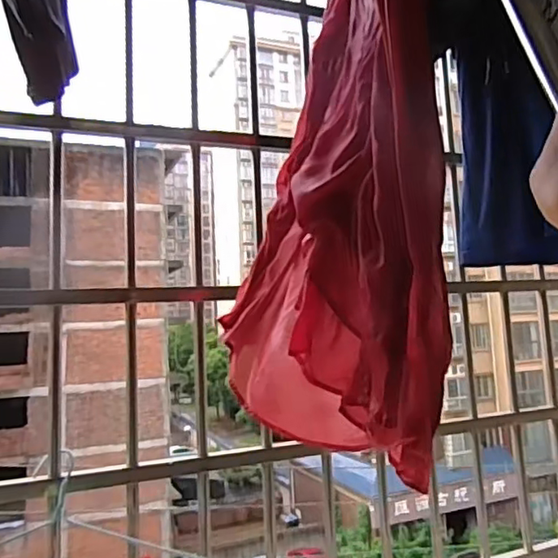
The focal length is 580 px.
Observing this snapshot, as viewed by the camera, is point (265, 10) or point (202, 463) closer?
point (202, 463)

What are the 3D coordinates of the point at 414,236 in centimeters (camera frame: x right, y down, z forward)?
(13.5, -4.2, 56.8)

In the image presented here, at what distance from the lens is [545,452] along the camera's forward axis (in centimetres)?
120.6

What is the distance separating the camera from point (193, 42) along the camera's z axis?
1.001m

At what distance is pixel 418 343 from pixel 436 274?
70 mm

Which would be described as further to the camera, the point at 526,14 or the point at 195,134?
the point at 195,134

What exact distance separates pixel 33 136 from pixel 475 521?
1.034 m

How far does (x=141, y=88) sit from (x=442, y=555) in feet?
3.217

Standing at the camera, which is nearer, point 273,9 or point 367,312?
point 367,312

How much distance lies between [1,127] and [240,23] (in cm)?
43.9

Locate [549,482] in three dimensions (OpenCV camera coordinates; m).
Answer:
(0.559, 0.417, 1.195)

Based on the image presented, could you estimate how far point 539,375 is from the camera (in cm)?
123.9

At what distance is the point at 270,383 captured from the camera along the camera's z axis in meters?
0.681

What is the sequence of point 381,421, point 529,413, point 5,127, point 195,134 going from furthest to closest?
point 529,413, point 195,134, point 5,127, point 381,421

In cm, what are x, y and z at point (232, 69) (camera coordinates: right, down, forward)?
(-8.2, -37.5, 102.9)

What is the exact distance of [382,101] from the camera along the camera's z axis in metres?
0.605

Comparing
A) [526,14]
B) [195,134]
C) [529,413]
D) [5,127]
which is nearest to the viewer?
[526,14]

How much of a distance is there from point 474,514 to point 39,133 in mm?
1026

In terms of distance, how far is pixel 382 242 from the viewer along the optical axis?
58.3 cm

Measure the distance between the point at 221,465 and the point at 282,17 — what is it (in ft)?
2.625

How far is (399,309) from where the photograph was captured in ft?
1.884

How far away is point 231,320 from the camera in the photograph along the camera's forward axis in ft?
2.488

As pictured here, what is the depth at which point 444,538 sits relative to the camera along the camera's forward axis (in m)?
1.081
